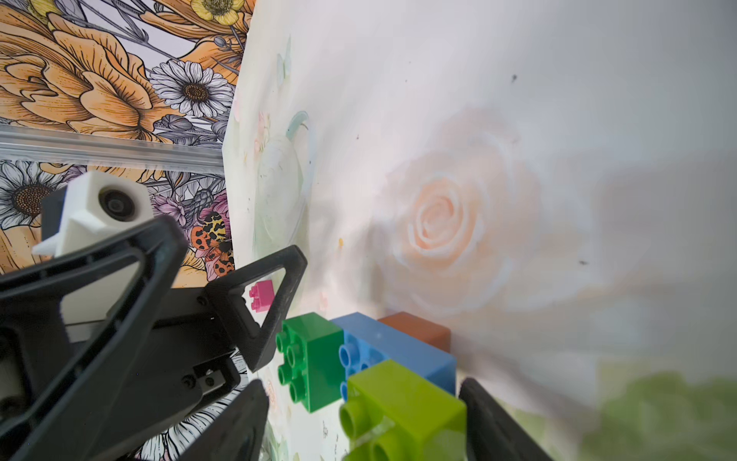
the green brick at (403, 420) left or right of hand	Right
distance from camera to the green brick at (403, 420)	0.068 m
